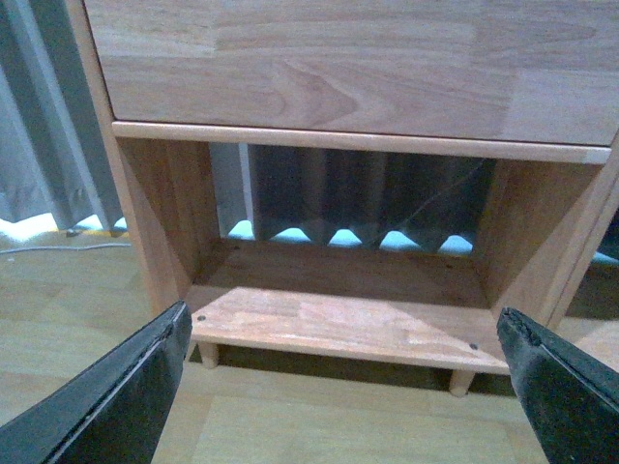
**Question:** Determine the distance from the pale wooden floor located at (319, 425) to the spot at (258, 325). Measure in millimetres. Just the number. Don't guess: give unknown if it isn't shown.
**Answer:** 201

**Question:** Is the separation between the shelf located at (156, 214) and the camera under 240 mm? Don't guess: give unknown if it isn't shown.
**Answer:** no

